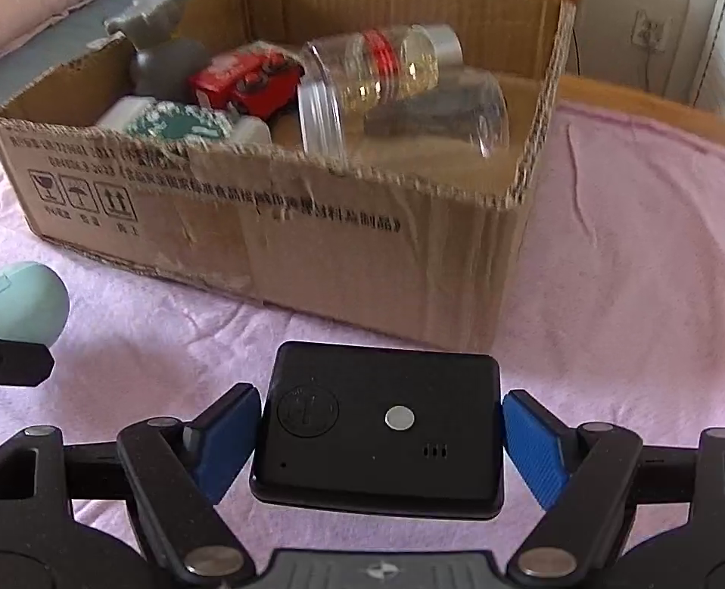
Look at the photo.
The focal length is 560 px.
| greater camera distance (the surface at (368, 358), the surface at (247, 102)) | The surface at (247, 102) |
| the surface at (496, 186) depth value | 0.264 m |
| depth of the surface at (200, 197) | 0.202 m |
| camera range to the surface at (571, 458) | 0.093 m |
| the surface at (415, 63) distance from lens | 0.305 m |
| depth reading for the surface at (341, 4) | 0.371 m |
